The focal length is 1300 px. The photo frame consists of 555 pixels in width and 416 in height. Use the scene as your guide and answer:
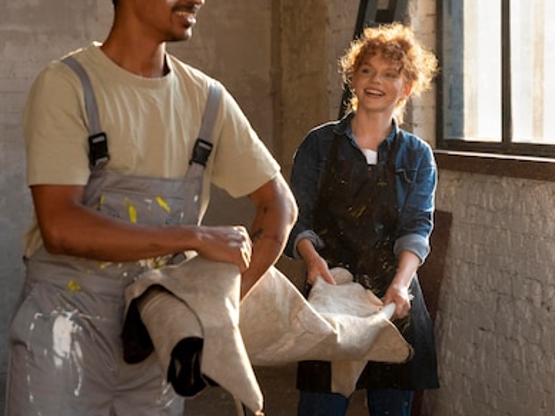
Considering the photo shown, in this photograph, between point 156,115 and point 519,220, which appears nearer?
point 156,115

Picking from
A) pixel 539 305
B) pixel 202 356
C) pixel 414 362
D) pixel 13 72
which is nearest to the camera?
pixel 202 356

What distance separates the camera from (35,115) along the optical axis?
8.05 feet

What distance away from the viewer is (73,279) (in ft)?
8.21

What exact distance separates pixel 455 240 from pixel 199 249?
3.24 meters

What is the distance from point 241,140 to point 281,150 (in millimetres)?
4640

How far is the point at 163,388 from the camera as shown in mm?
2589

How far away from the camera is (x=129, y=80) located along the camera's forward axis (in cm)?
252

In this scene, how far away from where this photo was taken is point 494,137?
5.49 m

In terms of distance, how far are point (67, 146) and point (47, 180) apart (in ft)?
0.25

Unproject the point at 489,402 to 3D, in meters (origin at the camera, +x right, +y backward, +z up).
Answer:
(0.86, -5.30, -0.79)

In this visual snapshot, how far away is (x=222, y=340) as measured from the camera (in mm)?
2332

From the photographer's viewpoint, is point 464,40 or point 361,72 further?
point 464,40

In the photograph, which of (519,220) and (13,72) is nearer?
(519,220)

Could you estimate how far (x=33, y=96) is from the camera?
8.12 ft

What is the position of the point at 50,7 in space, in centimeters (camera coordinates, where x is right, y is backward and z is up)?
(-122, -698, 108)

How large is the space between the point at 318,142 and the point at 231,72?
3.46 m

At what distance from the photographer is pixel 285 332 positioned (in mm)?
3082

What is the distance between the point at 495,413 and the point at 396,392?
1.57 m

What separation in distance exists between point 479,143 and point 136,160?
324 centimetres

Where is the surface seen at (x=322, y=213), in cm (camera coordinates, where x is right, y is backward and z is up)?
(13, -391, -2)

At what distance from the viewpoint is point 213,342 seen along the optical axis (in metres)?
2.33

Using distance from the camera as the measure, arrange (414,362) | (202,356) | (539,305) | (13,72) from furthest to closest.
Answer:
(13,72), (539,305), (414,362), (202,356)
